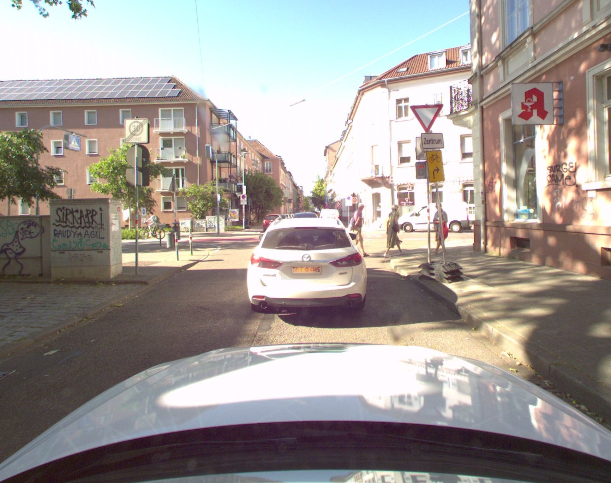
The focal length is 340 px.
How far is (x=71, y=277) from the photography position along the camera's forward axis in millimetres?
8319

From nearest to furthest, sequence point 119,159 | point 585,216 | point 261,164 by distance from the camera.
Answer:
point 585,216
point 119,159
point 261,164

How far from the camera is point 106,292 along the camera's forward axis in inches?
286

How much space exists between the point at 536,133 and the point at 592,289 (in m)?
3.76

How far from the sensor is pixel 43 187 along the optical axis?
558 inches

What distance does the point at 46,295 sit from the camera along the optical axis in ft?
22.9

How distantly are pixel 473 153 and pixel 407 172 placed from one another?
17872mm

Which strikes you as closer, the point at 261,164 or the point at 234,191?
the point at 234,191

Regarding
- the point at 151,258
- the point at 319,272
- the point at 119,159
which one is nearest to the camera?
the point at 319,272

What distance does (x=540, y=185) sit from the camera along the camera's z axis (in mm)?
7249

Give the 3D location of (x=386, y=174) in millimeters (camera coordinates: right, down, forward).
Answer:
(6752, -5520, 28006)

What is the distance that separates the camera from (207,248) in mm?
15154

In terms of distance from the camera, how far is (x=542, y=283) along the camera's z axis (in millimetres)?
5807

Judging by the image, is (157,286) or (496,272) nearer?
(496,272)

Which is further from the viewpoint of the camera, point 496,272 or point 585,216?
point 496,272

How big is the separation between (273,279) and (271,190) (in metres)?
38.6

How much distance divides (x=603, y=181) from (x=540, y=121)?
5.51 feet

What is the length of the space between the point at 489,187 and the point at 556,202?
2.67 metres

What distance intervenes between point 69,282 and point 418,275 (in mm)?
7818

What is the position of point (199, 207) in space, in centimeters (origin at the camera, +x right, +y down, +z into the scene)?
(-921, -306, 2999)

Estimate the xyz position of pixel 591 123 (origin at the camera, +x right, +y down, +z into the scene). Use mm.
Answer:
(5082, -2075, 5782)

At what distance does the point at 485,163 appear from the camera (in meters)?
9.44

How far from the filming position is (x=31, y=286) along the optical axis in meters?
7.85
